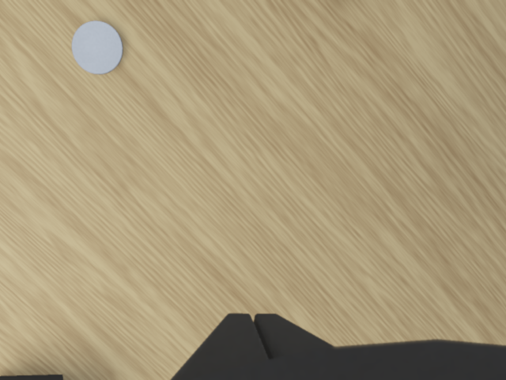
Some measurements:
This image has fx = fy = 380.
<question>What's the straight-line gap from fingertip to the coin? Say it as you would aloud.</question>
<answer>Thirteen centimetres.</answer>
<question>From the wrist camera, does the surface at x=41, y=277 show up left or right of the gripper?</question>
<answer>Left.</answer>
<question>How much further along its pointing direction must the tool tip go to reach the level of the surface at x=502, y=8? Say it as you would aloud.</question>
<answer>Eight centimetres.</answer>
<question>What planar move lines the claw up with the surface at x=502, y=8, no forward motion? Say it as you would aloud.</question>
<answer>Right by eleven centimetres; up by ten centimetres.</answer>
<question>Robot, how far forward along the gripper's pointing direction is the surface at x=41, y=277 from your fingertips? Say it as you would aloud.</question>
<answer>Nine centimetres.</answer>
